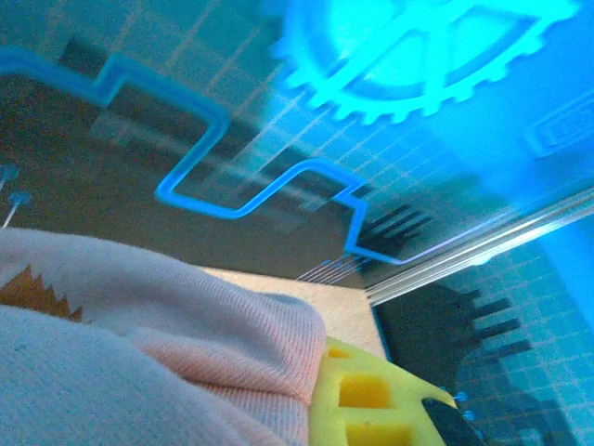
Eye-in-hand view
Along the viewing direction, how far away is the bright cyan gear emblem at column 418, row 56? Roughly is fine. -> Looking through the camera, the bright cyan gear emblem at column 418, row 56 is about 13 in away.
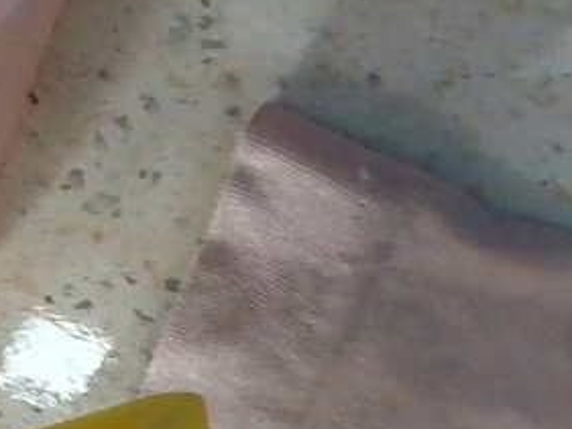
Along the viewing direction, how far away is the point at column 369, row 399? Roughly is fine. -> Looking through the camera, the point at column 369, row 399 is about 5 in away.
